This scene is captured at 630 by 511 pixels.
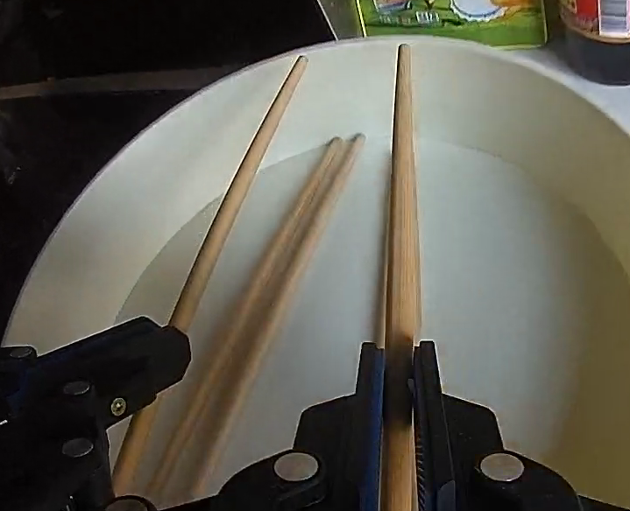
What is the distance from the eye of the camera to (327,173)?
0.883ft

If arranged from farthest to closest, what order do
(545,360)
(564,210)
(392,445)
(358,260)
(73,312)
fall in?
(73,312), (358,260), (564,210), (545,360), (392,445)

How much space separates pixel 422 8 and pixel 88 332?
0.274m

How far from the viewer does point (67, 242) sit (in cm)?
25.7

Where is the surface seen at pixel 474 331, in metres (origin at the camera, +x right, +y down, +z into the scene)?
(0.061, 0.030, 0.202)

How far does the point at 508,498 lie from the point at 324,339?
0.160 metres

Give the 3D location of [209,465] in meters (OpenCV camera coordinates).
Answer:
(-0.046, 0.088, 0.212)

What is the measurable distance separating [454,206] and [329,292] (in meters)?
0.067

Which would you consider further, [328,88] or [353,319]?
[328,88]

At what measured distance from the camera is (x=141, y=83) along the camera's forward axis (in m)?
0.459

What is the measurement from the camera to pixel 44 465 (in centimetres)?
9.3

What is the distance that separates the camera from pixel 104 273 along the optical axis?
27.6 cm

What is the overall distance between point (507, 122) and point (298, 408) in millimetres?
148

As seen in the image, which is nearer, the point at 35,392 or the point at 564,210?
the point at 35,392

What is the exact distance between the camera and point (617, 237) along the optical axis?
0.601ft

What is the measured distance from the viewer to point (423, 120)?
24.6 centimetres

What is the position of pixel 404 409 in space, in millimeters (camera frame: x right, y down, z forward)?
(20, 36, 120)

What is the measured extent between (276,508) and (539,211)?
183mm

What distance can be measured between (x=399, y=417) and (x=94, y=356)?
84 millimetres

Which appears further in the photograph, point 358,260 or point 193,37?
point 193,37

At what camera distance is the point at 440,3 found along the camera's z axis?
298 millimetres

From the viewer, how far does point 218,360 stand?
236mm

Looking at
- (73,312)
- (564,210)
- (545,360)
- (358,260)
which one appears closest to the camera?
(545,360)
